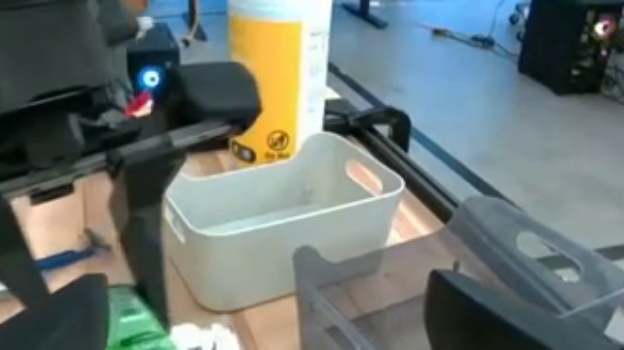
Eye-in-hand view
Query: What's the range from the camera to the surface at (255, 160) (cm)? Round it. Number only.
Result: 68
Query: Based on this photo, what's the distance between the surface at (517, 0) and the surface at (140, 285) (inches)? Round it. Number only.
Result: 207
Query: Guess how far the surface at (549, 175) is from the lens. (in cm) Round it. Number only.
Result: 276
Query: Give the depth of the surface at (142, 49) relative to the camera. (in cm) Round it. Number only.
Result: 240
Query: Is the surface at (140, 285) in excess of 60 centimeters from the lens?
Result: No.
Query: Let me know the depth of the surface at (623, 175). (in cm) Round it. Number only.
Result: 280
